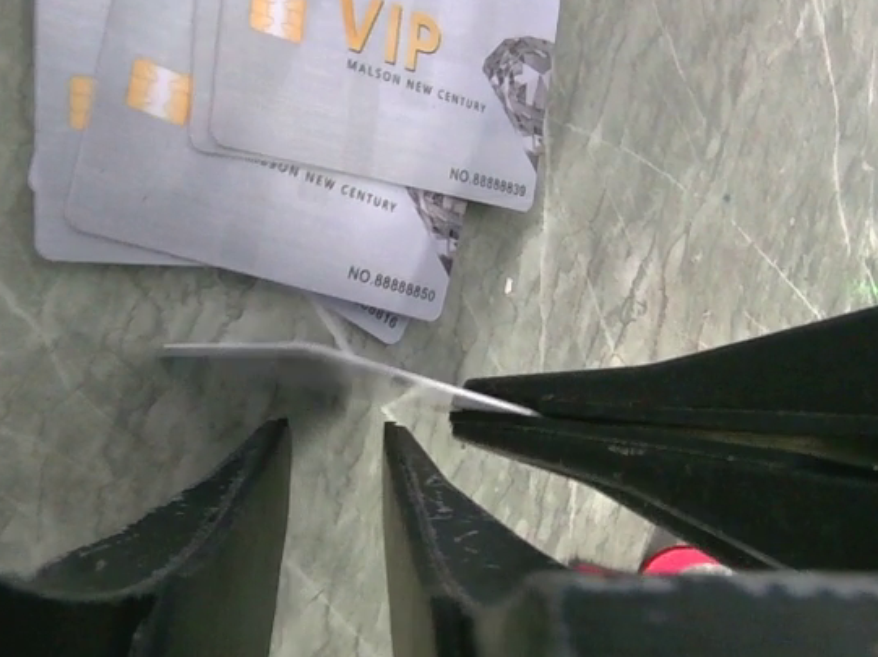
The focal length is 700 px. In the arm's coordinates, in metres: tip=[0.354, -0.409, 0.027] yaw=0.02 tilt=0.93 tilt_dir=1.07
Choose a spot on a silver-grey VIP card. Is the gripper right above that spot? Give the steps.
Silver-grey VIP card: at (382, 77)
Spot straight below the gripper: (310, 425)
Offset right in the picture ~ 0.010 m
Offset up in the picture ~ 0.075 m
Picture right, in the arm's axes = (cos(yaw), sin(yaw)) = (cos(0.02), sin(0.02)) = (1.000, 0.020)
Picture up, in the arm's axes = (-sin(yaw), cos(yaw)) = (-0.020, 1.000)
Move = offset right * picture right + offset up * picture up = 0.010 * (1.000, 0.020) + 0.075 * (-0.020, 1.000) = (0.009, 0.075) m
Target = tip + move = (0.354, -0.409) + (0.009, 0.075) = (0.363, -0.334) m
Distance to move = sqrt(0.009**2 + 0.075**2) = 0.076 m
Lined up (within 0.02 m)? 0.076 >= 0.02, so no
